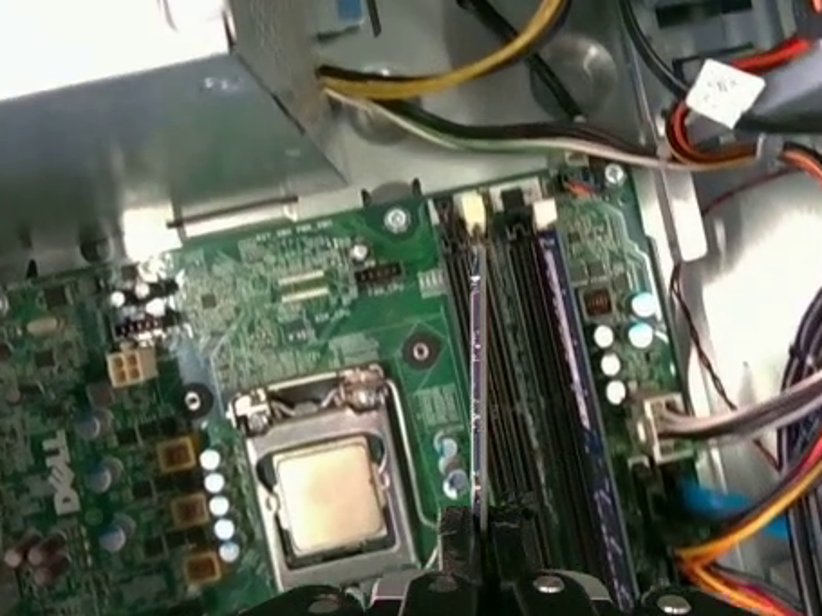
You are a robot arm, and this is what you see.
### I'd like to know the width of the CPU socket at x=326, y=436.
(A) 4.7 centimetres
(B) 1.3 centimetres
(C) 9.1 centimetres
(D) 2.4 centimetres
A

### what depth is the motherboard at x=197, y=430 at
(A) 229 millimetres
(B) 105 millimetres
A

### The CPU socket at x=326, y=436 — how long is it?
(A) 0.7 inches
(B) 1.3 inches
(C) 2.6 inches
C

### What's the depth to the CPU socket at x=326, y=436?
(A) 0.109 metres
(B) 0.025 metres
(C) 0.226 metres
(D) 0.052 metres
C

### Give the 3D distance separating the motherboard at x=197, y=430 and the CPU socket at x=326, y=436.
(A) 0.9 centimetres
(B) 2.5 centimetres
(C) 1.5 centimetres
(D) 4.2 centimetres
D

